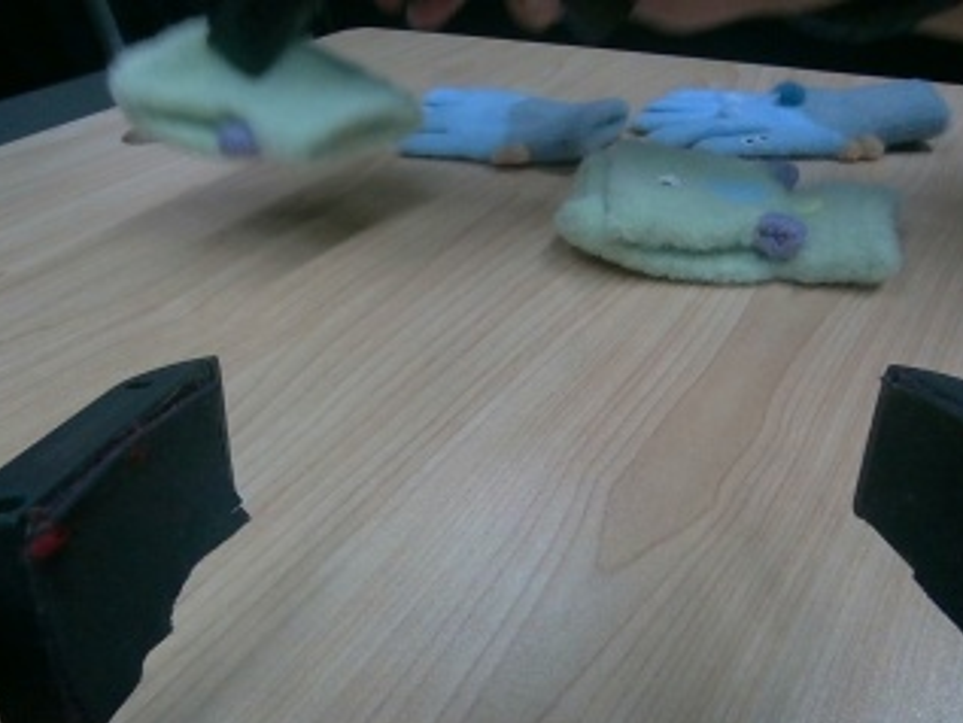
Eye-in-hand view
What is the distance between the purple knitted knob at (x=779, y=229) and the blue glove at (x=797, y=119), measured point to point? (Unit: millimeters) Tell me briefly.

The distance from the purple knitted knob at (x=779, y=229) to the blue glove at (x=797, y=119) is 127mm.

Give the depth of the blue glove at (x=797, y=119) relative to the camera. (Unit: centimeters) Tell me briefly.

In camera coordinates, the blue glove at (x=797, y=119) has a depth of 31cm.

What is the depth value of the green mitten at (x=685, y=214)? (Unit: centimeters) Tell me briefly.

From the lens, the green mitten at (x=685, y=214) is about 23cm away.

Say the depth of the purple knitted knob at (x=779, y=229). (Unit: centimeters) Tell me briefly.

The purple knitted knob at (x=779, y=229) has a depth from the camera of 22cm.

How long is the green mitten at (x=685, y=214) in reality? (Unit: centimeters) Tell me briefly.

Judging from the image, the green mitten at (x=685, y=214) is about 11cm long.

